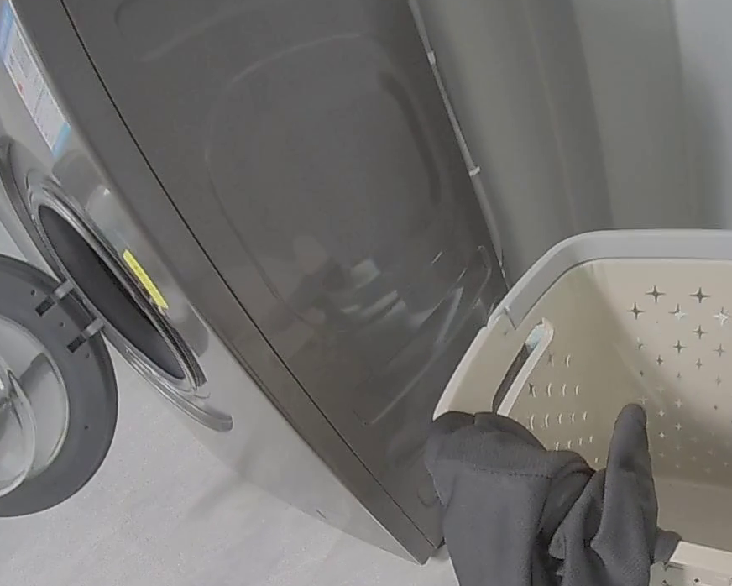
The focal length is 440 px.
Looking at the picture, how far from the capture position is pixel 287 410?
381mm

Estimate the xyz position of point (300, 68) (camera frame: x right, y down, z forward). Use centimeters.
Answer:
(-6.5, -20.1, 39.1)

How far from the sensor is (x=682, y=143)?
0.520 m

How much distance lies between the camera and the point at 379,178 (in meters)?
0.461

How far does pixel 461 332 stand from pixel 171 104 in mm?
408

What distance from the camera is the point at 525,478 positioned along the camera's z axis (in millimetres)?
176

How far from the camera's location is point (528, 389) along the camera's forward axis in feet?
1.109

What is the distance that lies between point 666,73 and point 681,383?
432mm

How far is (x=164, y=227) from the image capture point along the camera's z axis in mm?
317

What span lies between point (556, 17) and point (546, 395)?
19.76 inches

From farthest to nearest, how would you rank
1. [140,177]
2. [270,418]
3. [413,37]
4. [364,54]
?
[413,37], [364,54], [270,418], [140,177]

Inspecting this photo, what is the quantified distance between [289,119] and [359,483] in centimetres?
35.5

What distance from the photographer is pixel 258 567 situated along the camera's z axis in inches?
26.20

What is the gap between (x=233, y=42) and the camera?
347 millimetres

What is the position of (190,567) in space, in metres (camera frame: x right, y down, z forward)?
(-0.372, 0.505, 0.746)

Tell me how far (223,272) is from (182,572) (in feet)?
2.374

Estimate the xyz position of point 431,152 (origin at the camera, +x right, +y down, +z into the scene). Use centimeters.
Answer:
(7.1, -16.9, 51.9)

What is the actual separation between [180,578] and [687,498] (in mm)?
897

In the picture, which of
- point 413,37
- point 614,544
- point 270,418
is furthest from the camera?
point 413,37

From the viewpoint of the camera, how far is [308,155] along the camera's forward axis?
40.1cm

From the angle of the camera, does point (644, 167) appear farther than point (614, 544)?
Yes

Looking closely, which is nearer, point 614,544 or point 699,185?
point 614,544

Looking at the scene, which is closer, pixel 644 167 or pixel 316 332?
pixel 316 332
